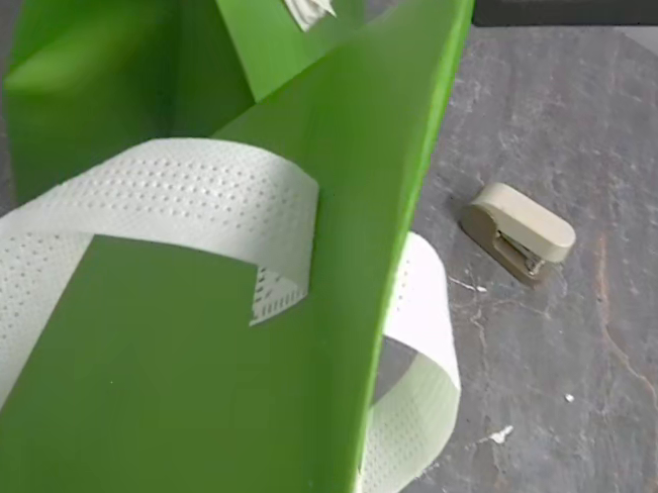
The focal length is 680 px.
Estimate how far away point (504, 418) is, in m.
0.382
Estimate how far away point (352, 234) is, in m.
0.116
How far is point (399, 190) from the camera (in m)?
0.108
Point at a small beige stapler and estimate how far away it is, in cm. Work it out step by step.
Location: (511, 225)
Endpoints: (478, 195), (556, 262)
Size in pixels = sqrt((556 - 478)**2 + (262 - 195)**2) = 103 px
Physical size ~ 6.1 cm
Distance from the camera = focal length * physical size / size in pixels = 680 * 6.1 / 103 = 40.3 cm
